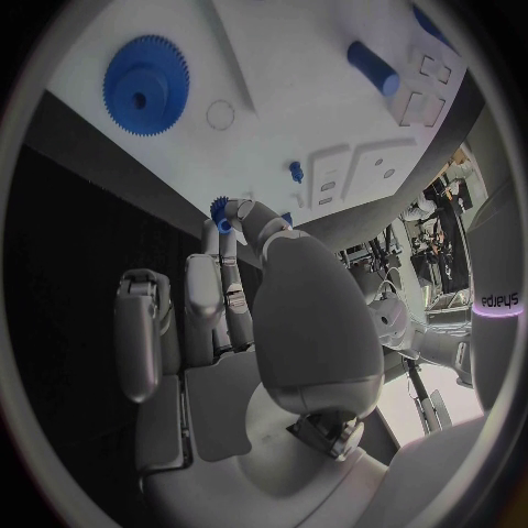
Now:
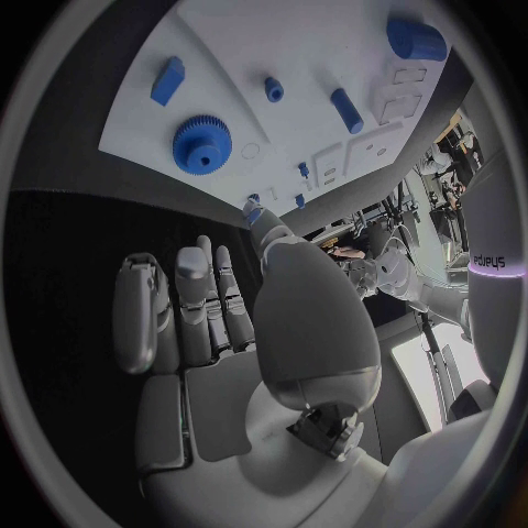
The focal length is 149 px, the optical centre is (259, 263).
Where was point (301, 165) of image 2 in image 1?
[294, 165]
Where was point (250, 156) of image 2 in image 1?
[220, 126]
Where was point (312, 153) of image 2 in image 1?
[311, 150]
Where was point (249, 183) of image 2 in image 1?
[217, 176]
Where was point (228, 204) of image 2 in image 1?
[190, 204]
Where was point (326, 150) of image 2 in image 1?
[328, 150]
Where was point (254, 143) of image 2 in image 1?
[228, 103]
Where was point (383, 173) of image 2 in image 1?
[380, 206]
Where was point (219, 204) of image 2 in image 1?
[177, 200]
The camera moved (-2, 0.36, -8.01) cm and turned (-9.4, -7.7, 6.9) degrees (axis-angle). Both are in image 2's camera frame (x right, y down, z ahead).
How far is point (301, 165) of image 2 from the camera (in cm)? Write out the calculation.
Match in image 1: (294, 165)
Lens distortion: too large to triangulate
Estimated depth ≈ 21.5 cm
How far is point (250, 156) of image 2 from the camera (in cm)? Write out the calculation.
Match in image 1: (220, 126)
Lens distortion: too large to triangulate
Estimated depth ≈ 17.2 cm
